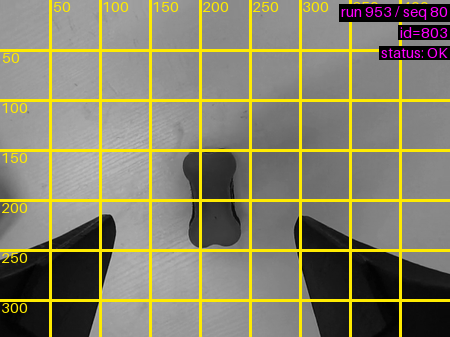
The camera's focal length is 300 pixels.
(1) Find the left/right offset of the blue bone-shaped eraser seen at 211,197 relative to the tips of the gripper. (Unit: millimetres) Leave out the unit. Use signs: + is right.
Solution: +8
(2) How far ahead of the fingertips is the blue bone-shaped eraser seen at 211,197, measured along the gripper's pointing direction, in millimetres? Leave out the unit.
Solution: 49
